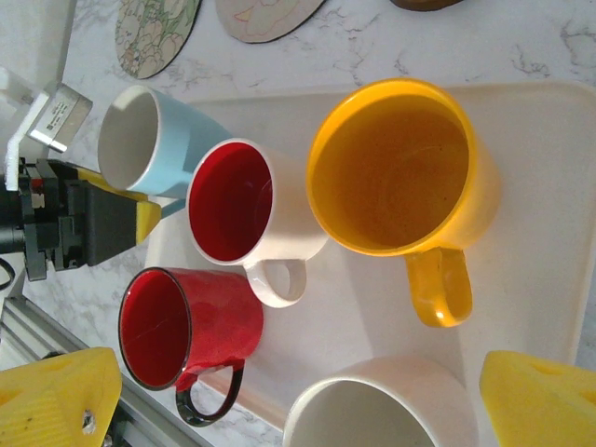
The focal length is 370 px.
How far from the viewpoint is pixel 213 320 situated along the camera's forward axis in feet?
0.859

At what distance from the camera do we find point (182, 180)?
0.945 feet

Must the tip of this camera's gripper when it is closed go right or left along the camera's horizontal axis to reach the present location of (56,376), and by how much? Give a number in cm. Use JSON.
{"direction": "left", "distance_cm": 5.0}

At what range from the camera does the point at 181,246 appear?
0.389 metres

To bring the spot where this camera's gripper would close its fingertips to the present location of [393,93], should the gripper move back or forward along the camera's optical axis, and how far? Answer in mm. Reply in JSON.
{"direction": "forward", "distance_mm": 78}

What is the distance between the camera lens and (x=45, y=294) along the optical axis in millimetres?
568

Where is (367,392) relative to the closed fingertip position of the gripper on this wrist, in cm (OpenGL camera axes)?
(3.9, -5.8, -11.4)

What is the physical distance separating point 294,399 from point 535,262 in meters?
0.200

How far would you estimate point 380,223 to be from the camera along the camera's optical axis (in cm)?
24.2

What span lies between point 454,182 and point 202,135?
0.191 meters

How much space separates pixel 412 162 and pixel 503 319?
4.46 inches

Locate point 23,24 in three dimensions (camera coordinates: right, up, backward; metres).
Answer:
(-0.456, 0.336, -0.606)

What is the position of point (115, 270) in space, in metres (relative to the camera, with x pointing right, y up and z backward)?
(-0.230, -0.056, -0.460)

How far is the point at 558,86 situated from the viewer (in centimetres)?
21.2

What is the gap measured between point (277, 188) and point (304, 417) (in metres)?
0.125

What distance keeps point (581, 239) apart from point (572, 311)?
4.0cm

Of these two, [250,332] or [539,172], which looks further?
[250,332]

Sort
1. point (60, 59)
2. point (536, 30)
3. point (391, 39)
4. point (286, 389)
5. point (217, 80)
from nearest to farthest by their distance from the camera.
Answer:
point (536, 30)
point (391, 39)
point (286, 389)
point (217, 80)
point (60, 59)

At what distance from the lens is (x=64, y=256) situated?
0.258 meters

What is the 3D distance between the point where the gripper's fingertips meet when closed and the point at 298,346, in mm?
212

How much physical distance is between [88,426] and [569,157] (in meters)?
0.250

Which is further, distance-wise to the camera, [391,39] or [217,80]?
[217,80]

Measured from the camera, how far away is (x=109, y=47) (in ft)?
1.723

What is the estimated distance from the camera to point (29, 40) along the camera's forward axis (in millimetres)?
614

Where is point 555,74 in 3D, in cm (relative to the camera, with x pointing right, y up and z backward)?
(15.3, 9.1, -21.5)

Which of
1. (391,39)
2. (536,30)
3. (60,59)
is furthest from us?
(60,59)
